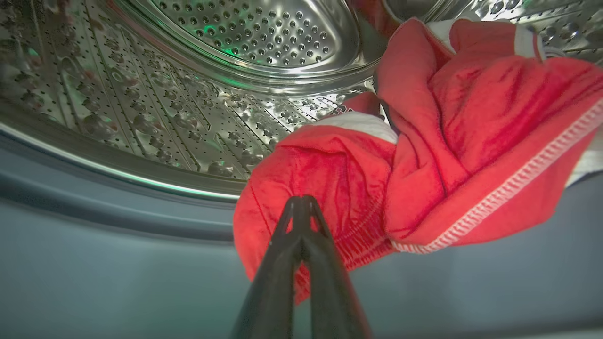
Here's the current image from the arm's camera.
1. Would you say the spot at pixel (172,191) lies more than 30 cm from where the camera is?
no
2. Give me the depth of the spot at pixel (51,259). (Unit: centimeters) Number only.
9.1
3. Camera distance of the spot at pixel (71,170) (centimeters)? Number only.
11.9
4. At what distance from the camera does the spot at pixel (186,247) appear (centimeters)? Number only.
13.4
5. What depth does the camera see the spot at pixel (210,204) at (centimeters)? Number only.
15.7
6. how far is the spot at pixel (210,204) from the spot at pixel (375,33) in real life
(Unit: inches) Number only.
11.9
